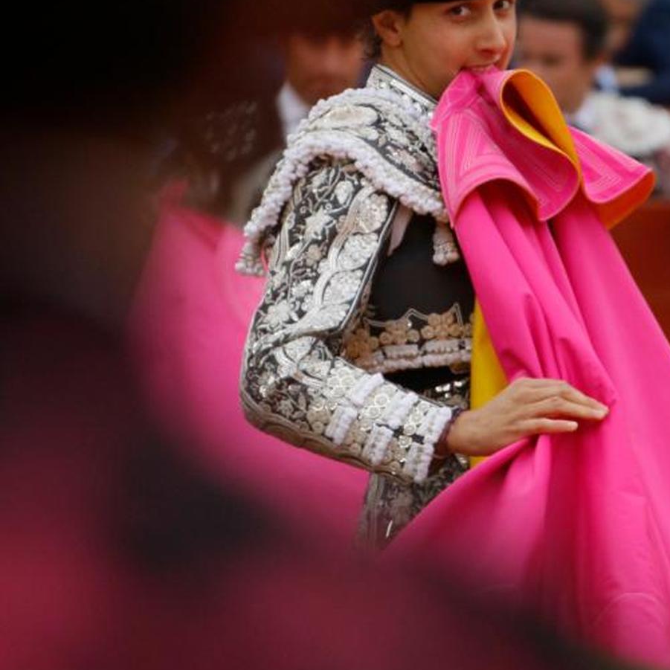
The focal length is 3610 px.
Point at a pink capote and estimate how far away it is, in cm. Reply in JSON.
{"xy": [627, 471], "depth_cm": 438.3}
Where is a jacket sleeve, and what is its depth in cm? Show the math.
Location: (319, 326)
Opposite edges: (311, 168), (351, 462)
Size in the image = √((351 − 311)² + (462 − 168)²) = 297 px
True size ≈ 37.0 cm
Distance from the camera = focal length × true size ÷ size in the image = 3610 × 37.0 ÷ 297 = 449.7 cm
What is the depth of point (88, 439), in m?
2.420
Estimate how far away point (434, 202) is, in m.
4.619
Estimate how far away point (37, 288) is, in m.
2.459
